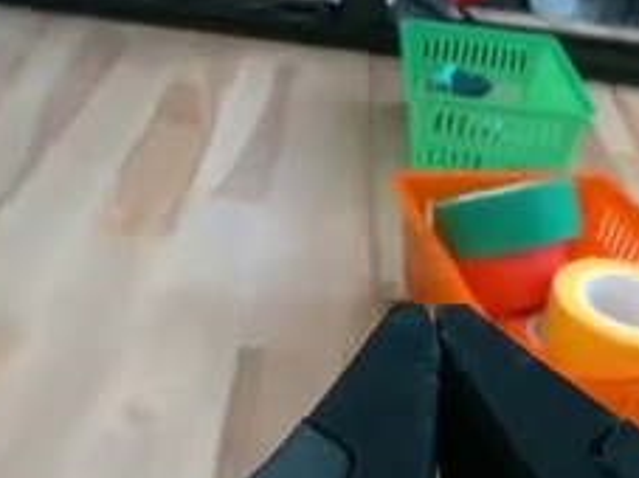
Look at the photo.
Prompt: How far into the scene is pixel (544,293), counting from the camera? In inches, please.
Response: around 15.1in

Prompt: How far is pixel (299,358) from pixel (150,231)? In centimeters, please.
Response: around 12.0cm

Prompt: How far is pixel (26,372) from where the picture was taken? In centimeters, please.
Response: around 35.8cm

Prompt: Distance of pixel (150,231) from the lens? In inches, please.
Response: around 18.1in

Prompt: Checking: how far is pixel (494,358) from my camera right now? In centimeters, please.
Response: around 9.0cm

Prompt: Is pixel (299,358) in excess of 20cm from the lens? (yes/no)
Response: yes

